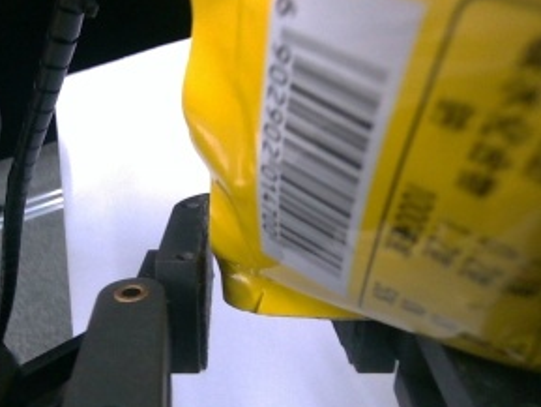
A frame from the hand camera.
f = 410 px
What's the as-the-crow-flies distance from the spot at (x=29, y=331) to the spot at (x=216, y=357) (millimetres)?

~930 mm

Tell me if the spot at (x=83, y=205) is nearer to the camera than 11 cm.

no

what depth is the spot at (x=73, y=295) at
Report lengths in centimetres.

Depth: 21 cm.

